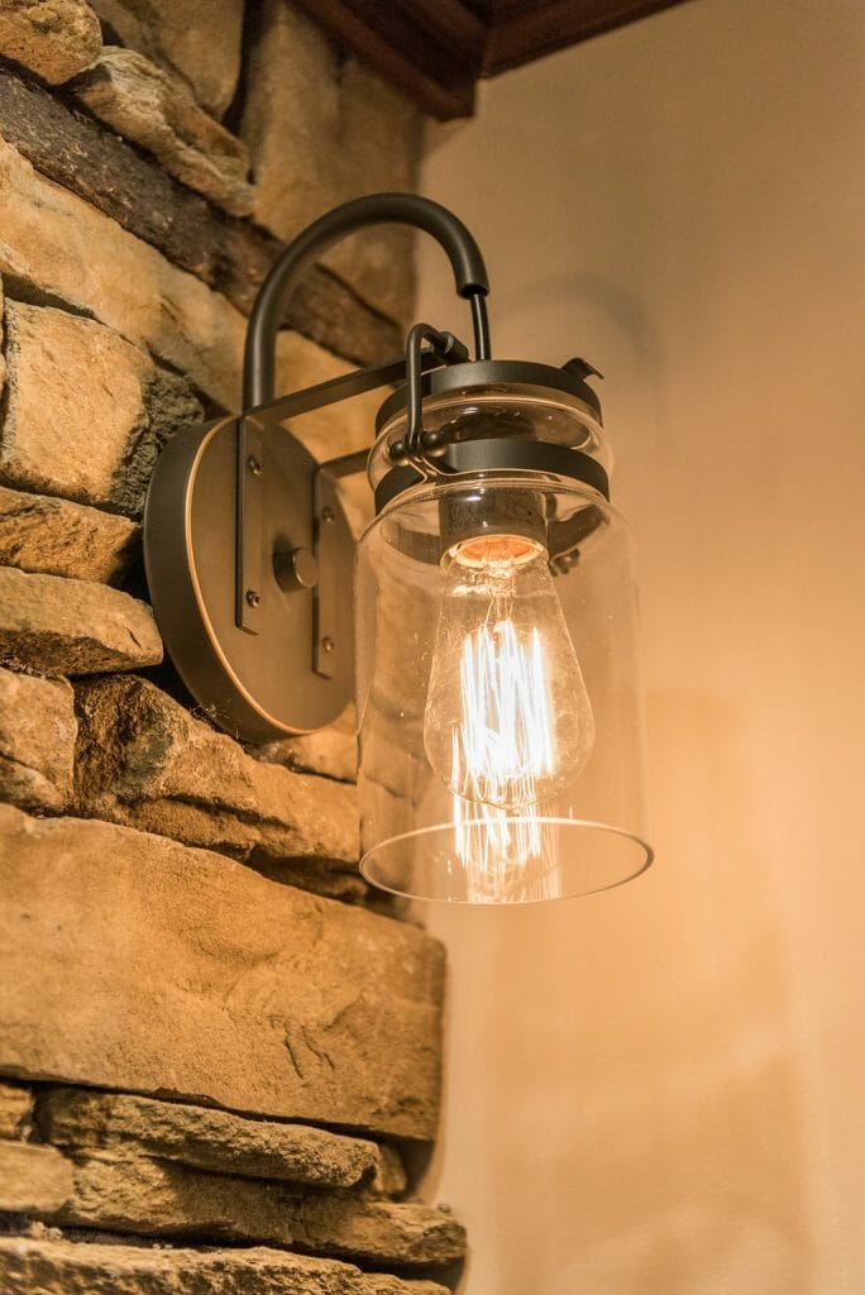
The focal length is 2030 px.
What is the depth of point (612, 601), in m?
0.876
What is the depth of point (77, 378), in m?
0.862
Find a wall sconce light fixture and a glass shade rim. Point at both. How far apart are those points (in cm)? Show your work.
Wall sconce light fixture: at (425, 598), depth ≈ 84.9 cm
Glass shade rim: at (510, 903), depth ≈ 85.5 cm
Gap in the image plane ≈ 13.3 cm
Depth gap = 85.5 - 84.9 = 0.6 cm
Straight-line distance = √(gap in the image plane² + depth gap²) = √(13.3² + 0.6²) = 13.3 cm
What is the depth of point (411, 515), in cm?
85.2
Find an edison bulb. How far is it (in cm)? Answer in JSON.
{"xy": [503, 681], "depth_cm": 81.5}
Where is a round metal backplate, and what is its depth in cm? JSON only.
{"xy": [209, 569], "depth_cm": 86.6}
